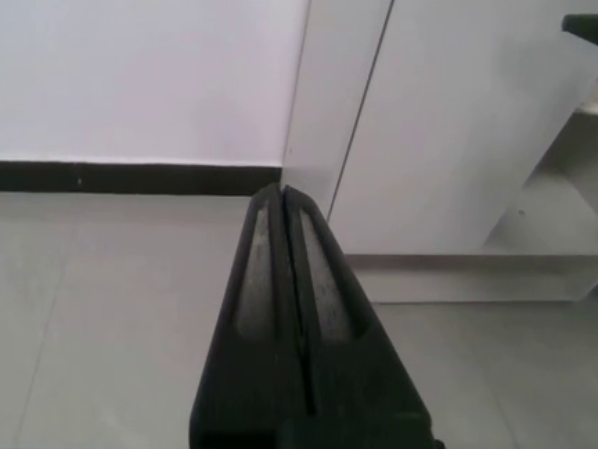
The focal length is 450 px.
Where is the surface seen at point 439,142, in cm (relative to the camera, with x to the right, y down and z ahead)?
(13.1, -7.9, 44.9)

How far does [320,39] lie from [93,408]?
1.569 feet

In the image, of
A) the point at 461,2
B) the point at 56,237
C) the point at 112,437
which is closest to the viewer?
the point at 461,2

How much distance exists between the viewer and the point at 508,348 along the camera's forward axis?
2.142ft

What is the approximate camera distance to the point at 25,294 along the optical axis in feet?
1.808

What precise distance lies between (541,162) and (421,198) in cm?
31.8

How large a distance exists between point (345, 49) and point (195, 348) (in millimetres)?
383

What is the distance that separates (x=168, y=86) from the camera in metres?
0.590

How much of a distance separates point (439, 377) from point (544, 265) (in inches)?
10.29

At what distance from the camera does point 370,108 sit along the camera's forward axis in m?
0.405

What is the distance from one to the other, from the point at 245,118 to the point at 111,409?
0.416 metres

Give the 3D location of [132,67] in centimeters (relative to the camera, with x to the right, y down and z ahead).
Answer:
(-21.7, -20.4, 56.3)

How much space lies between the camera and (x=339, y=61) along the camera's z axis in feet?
1.415

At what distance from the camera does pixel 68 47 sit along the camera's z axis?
0.530 meters

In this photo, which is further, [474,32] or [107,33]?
[107,33]

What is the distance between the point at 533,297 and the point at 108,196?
26.05 inches

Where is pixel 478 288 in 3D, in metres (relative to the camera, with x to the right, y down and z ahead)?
(0.258, 0.094, 0.698)

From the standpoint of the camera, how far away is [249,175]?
71.0 cm

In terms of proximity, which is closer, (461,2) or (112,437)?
(461,2)

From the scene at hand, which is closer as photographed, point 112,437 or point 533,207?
point 112,437

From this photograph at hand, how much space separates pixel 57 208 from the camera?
649 millimetres

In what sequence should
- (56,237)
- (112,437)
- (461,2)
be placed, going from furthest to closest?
1. (56,237)
2. (112,437)
3. (461,2)

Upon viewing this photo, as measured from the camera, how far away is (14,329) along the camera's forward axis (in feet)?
1.702
